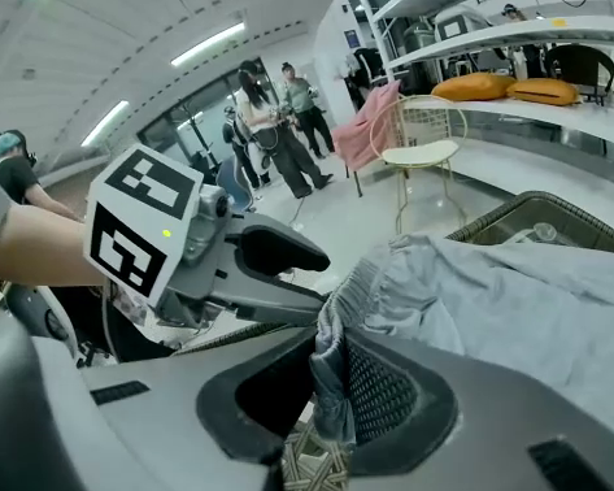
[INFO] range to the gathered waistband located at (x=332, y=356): 90 millimeters
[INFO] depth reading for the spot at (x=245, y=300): 136 millimeters
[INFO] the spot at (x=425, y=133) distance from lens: 1639 millimeters
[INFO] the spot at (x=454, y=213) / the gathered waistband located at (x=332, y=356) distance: 1379 millimeters
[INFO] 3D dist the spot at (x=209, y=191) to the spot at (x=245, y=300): 88 millimeters
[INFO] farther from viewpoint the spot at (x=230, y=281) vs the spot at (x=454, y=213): The spot at (x=454, y=213)
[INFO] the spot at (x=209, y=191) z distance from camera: 146 millimeters
